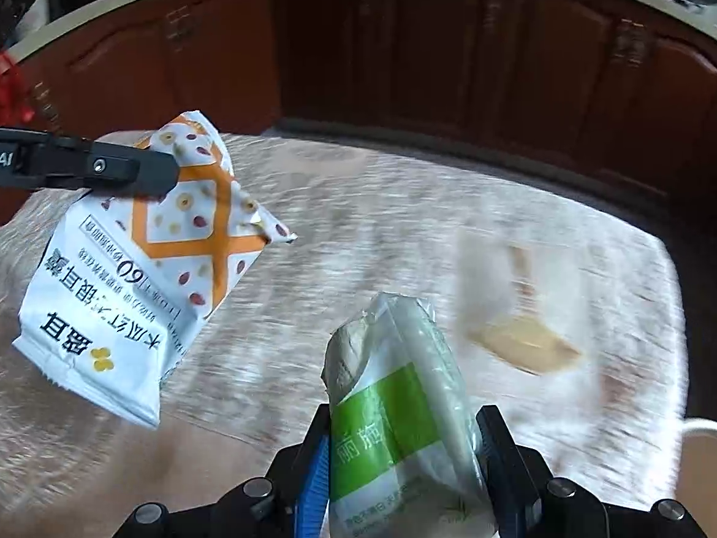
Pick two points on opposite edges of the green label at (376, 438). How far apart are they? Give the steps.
True size ≈ 2.1 cm
Opposite edges: (351, 396), (392, 466)
Size in the image = sqrt((392 - 351)^2 + (466 - 396)^2) = 81 px
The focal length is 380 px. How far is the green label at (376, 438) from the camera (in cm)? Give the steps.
Depth = focal length * true size / size in the image = 380 * 2.1 / 81 = 9.9 cm
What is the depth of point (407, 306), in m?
0.105
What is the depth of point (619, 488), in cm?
16.7
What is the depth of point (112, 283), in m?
0.113
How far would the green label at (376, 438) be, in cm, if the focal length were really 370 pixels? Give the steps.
Depth = focal length * true size / size in the image = 370 * 2.1 / 81 = 9.6 cm
